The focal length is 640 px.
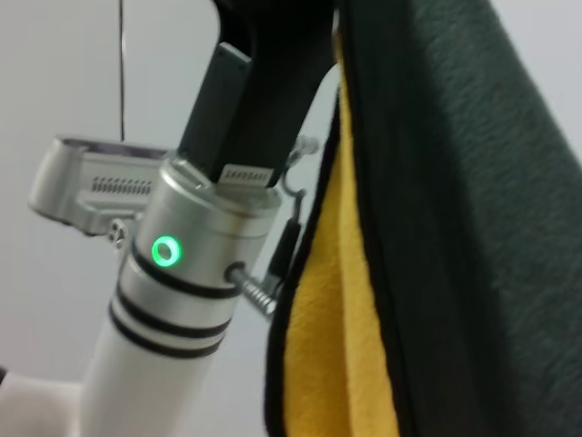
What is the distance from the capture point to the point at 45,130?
661 millimetres

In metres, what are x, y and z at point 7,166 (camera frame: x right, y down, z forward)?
(-0.281, -0.051, 0.644)

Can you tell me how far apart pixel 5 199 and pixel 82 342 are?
16.0 centimetres

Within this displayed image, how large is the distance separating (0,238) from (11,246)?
0.042 feet

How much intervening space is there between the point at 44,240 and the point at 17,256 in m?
0.029

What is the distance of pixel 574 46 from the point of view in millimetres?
584

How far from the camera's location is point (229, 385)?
0.673m

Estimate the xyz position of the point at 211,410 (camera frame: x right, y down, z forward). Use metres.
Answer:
(-0.082, 0.197, 0.664)

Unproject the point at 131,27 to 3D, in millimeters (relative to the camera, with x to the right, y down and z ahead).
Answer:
(-175, -209, 704)

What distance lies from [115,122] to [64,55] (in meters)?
0.087

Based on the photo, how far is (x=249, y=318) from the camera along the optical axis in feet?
2.265

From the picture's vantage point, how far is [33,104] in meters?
0.661

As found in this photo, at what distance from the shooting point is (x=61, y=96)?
671 millimetres

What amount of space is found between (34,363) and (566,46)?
58.5cm

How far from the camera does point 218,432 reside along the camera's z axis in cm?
66.3

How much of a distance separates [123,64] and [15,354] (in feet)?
1.037

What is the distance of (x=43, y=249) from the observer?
0.642 meters

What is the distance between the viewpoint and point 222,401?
2.193 feet
